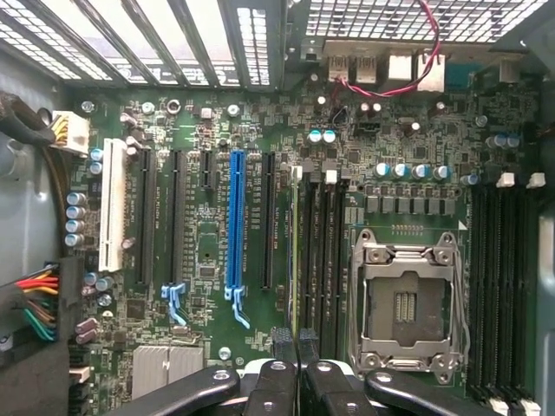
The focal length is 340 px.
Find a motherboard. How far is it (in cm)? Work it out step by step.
Location: (239, 216)
Opposite edges: (73, 252), (530, 230)
Apparent size = sqrt((530 - 73)^2 + (252 - 230)^2) = 458 px
Physical size ≈ 31.6 cm
Depth = focal length * physical size / apparent size = 340 * 31.6 / 458 = 23.5 cm
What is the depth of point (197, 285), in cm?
23.5
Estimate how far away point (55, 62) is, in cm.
20.0
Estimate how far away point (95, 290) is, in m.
0.229
